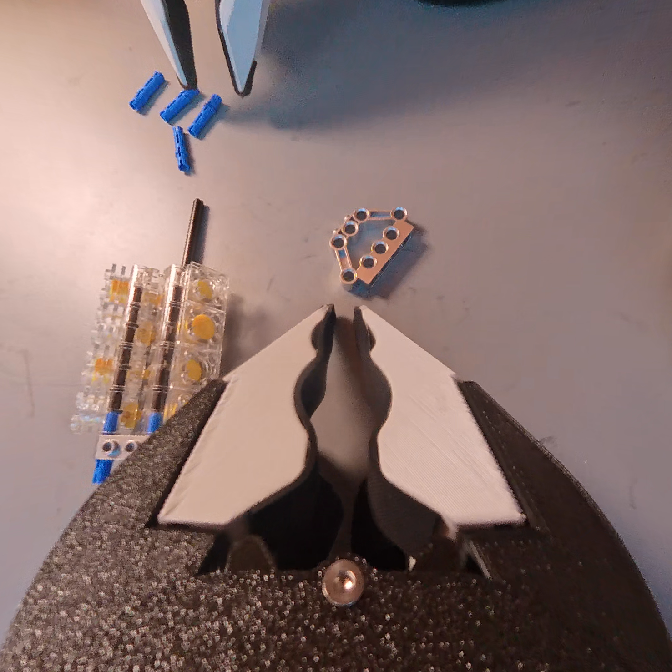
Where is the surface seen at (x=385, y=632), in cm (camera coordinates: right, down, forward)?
(0.7, 3.8, 4.6)

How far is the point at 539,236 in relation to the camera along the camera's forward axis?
156mm

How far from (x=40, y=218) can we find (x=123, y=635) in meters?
0.208

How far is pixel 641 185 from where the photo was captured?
157 mm

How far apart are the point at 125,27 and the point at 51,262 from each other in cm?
14.4

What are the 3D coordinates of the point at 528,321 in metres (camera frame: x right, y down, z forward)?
(0.080, -0.006, 0.147)

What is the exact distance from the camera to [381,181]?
0.173 metres

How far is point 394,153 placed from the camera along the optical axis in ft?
0.578

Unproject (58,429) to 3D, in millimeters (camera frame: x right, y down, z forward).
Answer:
(-116, 40, 158)

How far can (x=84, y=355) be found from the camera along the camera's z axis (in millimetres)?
166

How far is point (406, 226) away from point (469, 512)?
12.4 cm

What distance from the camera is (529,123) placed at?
172 mm

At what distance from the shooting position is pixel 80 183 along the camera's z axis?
0.630 ft

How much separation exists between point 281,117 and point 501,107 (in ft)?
0.350

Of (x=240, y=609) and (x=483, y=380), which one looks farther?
(x=483, y=380)

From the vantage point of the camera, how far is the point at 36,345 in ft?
0.559

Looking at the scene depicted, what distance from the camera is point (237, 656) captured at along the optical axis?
44 millimetres

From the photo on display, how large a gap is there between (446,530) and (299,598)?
27 mm

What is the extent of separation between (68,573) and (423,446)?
6.4cm
